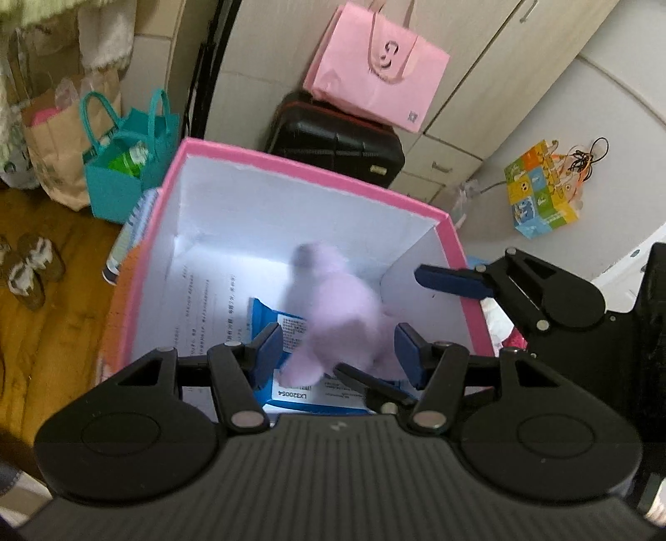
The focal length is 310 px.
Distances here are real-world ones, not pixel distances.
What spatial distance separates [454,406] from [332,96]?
29.71 inches

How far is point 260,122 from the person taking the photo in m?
0.871

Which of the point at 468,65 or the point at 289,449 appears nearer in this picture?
the point at 289,449

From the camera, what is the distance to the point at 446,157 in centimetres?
110.4

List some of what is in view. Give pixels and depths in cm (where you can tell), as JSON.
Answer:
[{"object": "pink box", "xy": [290, 168], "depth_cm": 19.0}, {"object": "blue packet", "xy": [294, 336], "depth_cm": 22.2}, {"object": "purple plush toy", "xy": [333, 316]}]

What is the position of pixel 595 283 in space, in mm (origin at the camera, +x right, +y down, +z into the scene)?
(758, 76, 672)

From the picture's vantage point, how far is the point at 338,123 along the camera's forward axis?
73.2 cm

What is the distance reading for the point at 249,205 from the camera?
21.2cm

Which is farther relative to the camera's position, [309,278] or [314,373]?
[309,278]

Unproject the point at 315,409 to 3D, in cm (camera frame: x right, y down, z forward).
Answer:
(-1.5, 10.5, 19.6)

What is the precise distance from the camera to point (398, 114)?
0.741 m

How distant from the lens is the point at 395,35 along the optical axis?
24.51 inches

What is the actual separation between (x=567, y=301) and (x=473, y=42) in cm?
91.3

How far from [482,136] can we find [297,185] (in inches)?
42.78

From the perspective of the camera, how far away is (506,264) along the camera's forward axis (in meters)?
0.181

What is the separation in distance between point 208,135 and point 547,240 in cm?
113.8

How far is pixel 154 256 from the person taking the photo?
0.137 meters
